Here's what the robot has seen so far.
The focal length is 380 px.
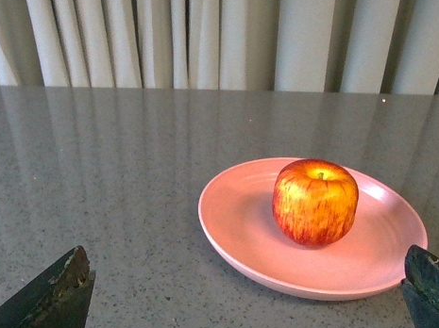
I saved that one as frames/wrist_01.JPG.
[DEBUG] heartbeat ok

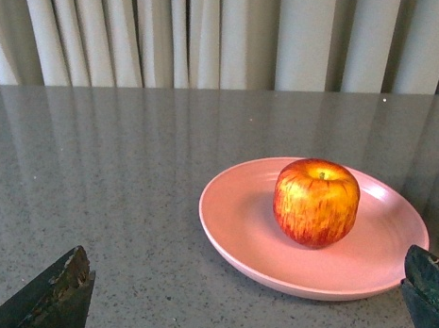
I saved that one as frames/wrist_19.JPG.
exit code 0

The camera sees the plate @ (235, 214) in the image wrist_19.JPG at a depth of three hundred sixty millimetres.
